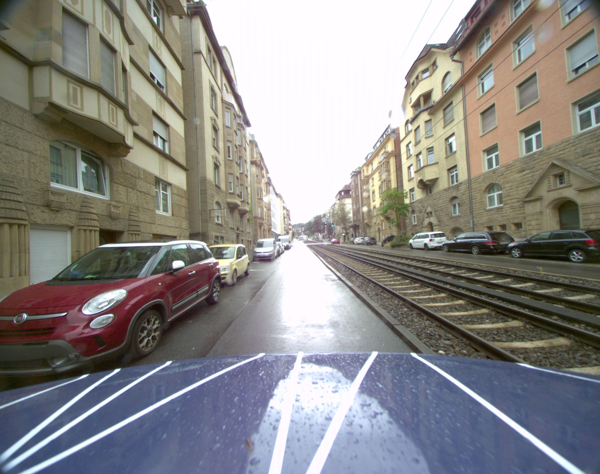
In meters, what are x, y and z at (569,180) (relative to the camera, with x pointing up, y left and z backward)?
(3.31, -15.92, -12.98)

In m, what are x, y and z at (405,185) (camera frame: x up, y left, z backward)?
(7.73, -15.95, -33.21)

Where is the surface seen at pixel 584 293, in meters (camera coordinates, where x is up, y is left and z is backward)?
(-1.38, -6.92, -5.26)

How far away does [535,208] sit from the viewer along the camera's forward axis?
48.5ft

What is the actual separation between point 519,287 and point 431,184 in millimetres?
22962

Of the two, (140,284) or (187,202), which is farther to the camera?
(187,202)

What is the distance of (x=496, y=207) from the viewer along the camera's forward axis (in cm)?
1830

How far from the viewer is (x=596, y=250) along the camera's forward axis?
347 inches

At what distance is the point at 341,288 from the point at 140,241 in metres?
8.61

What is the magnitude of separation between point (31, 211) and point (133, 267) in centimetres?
380

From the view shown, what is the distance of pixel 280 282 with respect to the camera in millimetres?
8759

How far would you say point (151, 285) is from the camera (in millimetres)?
3315

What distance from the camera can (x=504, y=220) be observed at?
56.7 feet

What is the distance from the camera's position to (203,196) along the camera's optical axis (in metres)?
16.5

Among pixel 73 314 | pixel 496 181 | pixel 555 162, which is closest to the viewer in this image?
pixel 73 314

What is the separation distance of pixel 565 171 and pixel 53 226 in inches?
947

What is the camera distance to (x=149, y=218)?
33.0 feet

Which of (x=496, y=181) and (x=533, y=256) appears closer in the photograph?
(x=533, y=256)

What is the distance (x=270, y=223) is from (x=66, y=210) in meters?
41.5

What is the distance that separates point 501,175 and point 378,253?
11241 mm

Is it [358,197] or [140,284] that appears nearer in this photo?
[140,284]

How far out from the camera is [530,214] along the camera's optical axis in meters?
15.1

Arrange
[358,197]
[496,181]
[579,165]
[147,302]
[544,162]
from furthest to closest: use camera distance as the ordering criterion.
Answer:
1. [358,197]
2. [496,181]
3. [544,162]
4. [579,165]
5. [147,302]
